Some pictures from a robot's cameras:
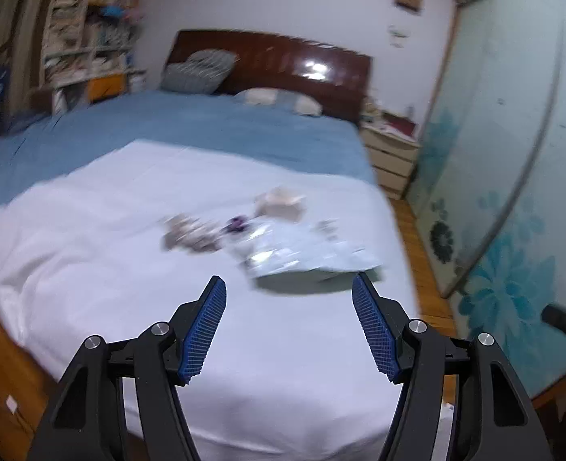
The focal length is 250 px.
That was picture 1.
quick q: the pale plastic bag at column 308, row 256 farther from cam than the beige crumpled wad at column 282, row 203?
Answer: No
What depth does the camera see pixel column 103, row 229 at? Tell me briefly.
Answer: Somewhere near 14.2 inches.
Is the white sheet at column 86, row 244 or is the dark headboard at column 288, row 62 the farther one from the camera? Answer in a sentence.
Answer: That's the dark headboard.
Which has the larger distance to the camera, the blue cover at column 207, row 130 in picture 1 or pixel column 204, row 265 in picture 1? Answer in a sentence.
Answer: My answer is the blue cover at column 207, row 130 in picture 1.
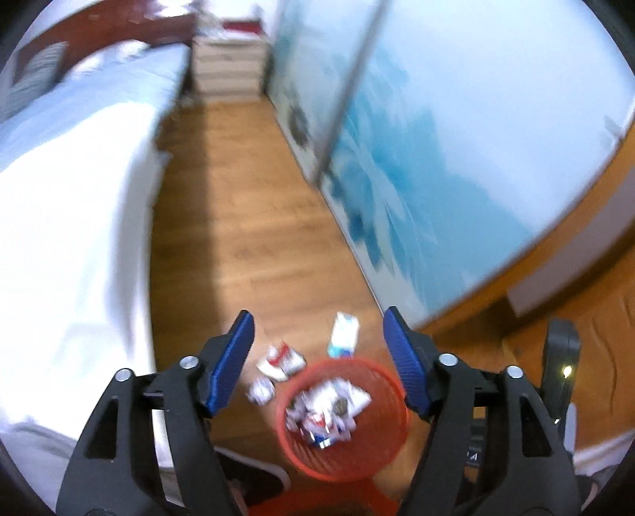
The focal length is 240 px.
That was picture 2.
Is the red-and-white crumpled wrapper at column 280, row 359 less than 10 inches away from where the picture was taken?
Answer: No
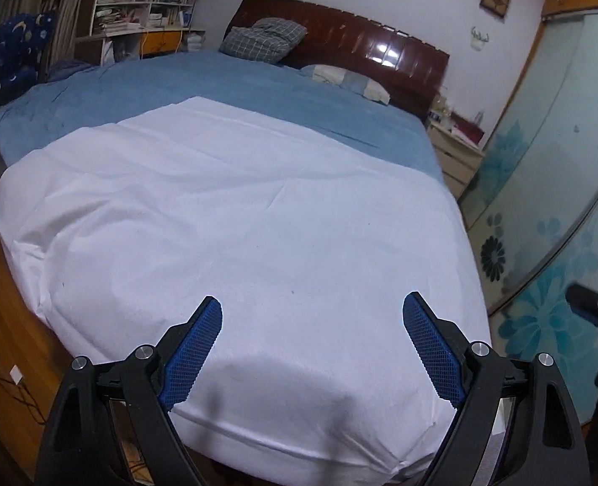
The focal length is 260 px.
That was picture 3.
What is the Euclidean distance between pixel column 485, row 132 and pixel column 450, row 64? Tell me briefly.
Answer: Straight line: 26.6 inches.
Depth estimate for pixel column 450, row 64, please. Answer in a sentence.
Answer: I'd estimate 58.4 inches.
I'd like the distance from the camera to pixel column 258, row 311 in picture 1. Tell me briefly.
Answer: About 11.7 inches from the camera.
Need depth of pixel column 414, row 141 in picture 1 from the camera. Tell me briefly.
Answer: About 68.3 inches.
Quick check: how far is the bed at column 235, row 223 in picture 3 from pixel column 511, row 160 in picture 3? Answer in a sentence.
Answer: The distance is about 75.1 inches.
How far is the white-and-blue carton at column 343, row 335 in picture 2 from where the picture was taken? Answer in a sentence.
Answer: Its depth is about 31.7 inches.
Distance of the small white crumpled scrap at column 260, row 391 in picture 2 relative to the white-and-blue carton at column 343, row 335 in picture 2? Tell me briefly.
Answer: Best guess: 13.4 inches.
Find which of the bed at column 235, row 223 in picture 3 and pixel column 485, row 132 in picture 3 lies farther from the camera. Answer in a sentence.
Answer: That would be pixel column 485, row 132 in picture 3.
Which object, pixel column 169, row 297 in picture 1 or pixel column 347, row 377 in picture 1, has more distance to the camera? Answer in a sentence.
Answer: Pixel column 169, row 297 in picture 1 is further.
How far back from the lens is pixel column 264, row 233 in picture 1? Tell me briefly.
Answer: Maybe 12.9 inches.
